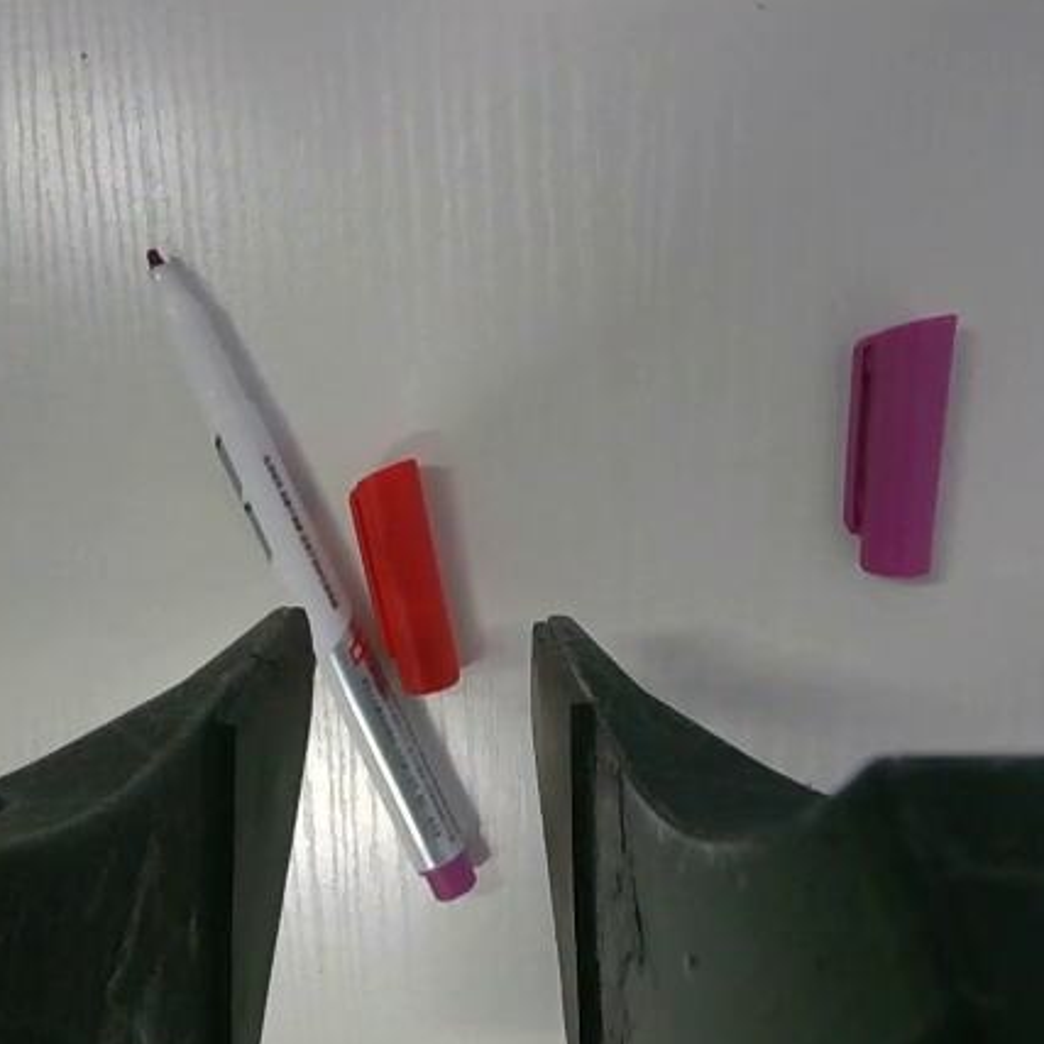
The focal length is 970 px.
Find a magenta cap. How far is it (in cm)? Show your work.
Location: (900, 446)
Opposite edges: (883, 575), (906, 324)
Apparent size = √((906 − 883)² + (575 − 324)²) = 252 px
Real size ≈ 4.0 cm
Distance from the camera = focal length × real size / apparent size = 970 × 4.0 / 252 = 15.4 cm
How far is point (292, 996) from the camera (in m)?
0.20
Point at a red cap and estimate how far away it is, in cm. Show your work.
Location: (404, 575)
Opposite edges: (381, 471), (430, 693)
Apparent size = √((430 − 381)² + (693 − 471)²) = 227 px
Real size ≈ 4.1 cm
Distance from the camera = focal length × real size / apparent size = 970 × 4.1 / 227 = 17.5 cm
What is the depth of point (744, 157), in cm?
15.8
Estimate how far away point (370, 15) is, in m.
0.17
